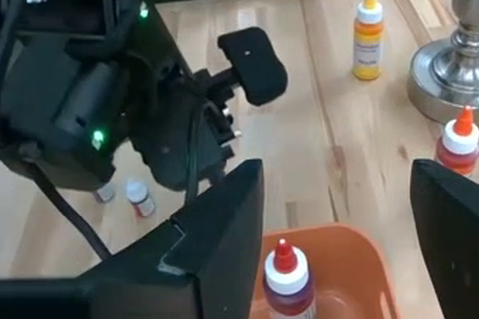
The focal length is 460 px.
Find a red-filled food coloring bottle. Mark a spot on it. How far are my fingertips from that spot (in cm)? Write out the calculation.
Where the fingertips would meet: pixel (348, 184), depth ≈ 10.9 cm
Red-filled food coloring bottle: pixel (457, 143), depth ≈ 36.6 cm
Ahead = object depth − fingertip depth = 36.6 − 10.9 = 25.7 cm
Right of the fingertips ≈ 11.2 cm
Down from the fingertips ≈ 1.1 cm
Distance = √(ahead² + right² + down²) = √(25.7² + 11.2² + 1.1²) = 28.1 cm
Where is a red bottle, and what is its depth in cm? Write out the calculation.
Position in the image: (288, 284)
Edges: (267, 297), (314, 288)
Size in pixels = √((314 − 267)² + (297 − 288)²) = 48 px
True size ≈ 3.1 cm
Distance from the camera = focal length × true size / size in pixels = 460 × 3.1 / 48 = 29.7 cm
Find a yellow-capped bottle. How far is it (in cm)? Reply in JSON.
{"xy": [369, 16], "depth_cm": 51.0}
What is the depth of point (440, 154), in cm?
38.6
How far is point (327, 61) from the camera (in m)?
0.601
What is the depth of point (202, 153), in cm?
30.8
